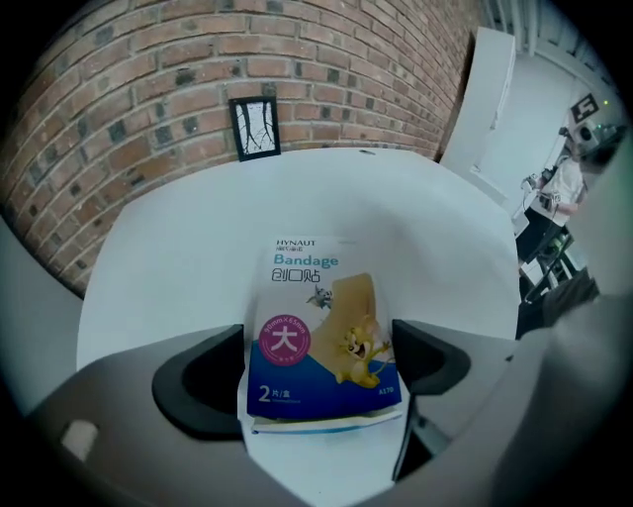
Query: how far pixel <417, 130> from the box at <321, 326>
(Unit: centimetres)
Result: Around 106.8 cm
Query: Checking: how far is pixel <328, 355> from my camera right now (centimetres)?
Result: Around 7.5 cm
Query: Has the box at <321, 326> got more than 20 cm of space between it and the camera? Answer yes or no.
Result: No
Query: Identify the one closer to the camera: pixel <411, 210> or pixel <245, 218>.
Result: Pixel <245, 218>
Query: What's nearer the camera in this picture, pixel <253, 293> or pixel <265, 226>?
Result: Pixel <253, 293>
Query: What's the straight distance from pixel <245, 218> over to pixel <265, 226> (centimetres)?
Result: Around 3.3 cm
